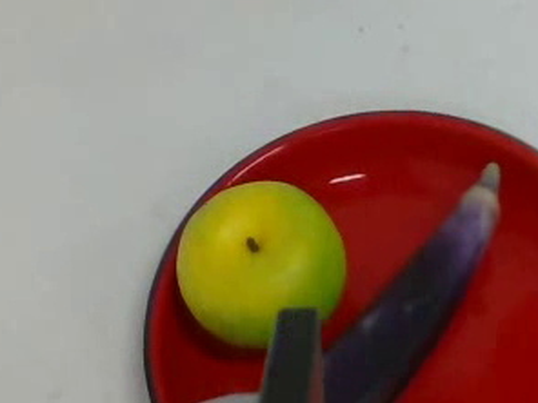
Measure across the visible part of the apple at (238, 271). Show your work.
True size ≈ 8.2 cm
Edges: (185, 297), (334, 225)
Apparent size = √((334 - 185)² + (297 - 225)²) = 165 px
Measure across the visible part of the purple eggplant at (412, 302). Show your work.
True size ≈ 3.6 cm
Edges: (389, 283), (444, 328)
Apparent size = √((444 - 389)² + (328 - 283)²) = 71 px
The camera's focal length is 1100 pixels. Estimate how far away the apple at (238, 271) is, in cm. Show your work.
Depth = focal length · true size / apparent size = 1100 · 8.2 / 165 = 54.7 cm
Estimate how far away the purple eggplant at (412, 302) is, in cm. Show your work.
Depth = focal length · true size / apparent size = 1100 · 3.6 / 71 = 55.8 cm
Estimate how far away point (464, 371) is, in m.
0.558
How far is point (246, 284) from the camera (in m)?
0.525
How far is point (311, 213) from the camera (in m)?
0.551
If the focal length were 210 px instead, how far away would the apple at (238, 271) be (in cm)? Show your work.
Depth = focal length · true size / apparent size = 210 · 8.2 / 165 = 10.4 cm
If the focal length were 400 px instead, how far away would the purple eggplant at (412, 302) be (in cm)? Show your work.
Depth = focal length · true size / apparent size = 400 · 3.6 / 71 = 20.3 cm
